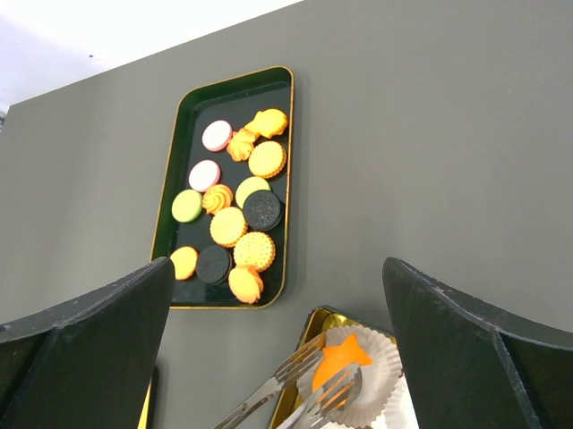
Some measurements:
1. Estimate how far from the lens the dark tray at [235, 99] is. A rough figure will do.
50 centimetres
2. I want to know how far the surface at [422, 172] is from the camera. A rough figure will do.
36 centimetres
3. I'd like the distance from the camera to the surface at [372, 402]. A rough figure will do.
28 centimetres
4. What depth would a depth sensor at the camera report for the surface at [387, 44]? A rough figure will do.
43 centimetres
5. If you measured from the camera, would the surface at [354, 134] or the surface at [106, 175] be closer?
the surface at [354, 134]
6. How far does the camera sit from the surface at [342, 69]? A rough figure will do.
44 centimetres
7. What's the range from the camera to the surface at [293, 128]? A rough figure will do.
43 centimetres
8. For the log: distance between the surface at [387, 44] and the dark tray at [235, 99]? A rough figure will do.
21 centimetres
